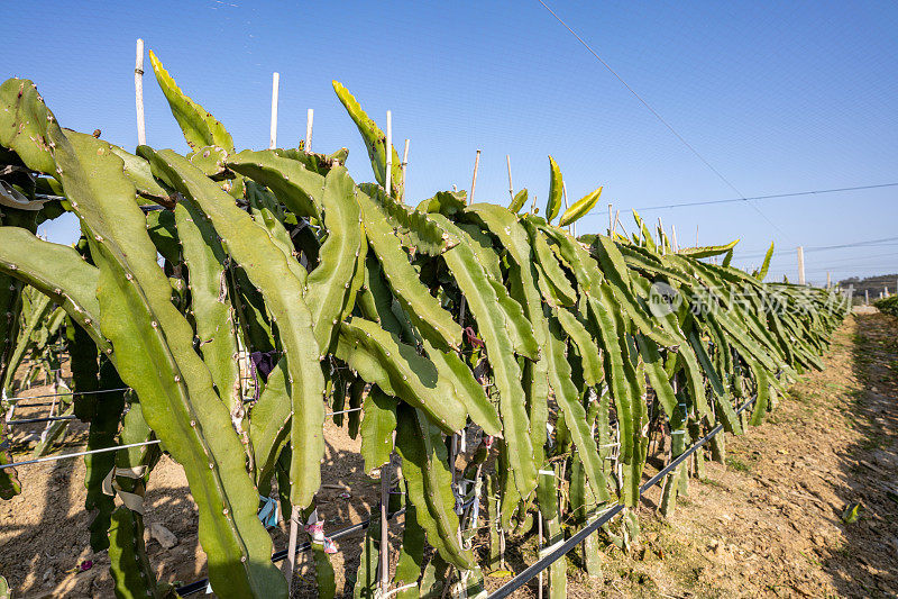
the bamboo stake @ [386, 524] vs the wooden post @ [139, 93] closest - the wooden post
